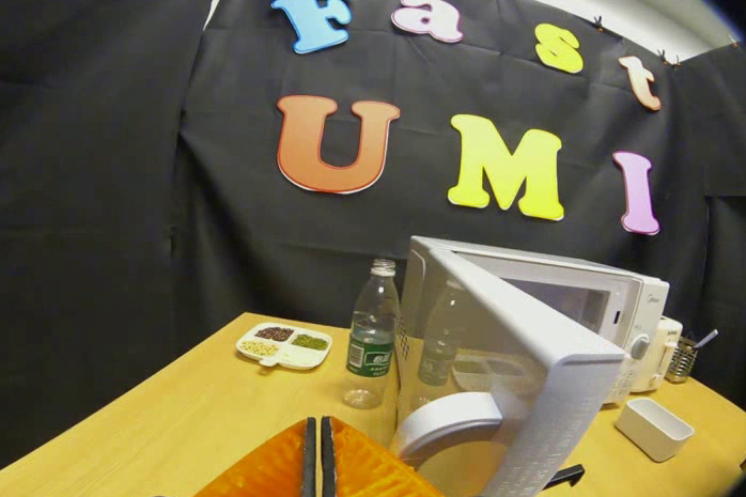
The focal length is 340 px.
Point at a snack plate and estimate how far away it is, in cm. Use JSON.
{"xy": [282, 344], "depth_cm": 55.9}
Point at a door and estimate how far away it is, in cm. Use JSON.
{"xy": [543, 378], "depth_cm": 8.9}
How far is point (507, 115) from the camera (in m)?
0.743
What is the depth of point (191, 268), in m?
0.814
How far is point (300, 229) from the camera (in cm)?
79.8
